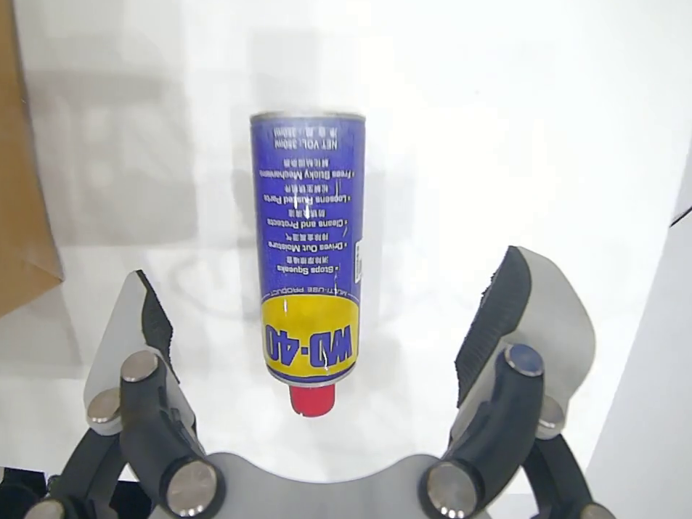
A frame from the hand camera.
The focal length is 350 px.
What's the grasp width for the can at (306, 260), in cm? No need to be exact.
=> Best guess: 6 centimetres.
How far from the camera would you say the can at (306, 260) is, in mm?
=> I'd estimate 199 millimetres.
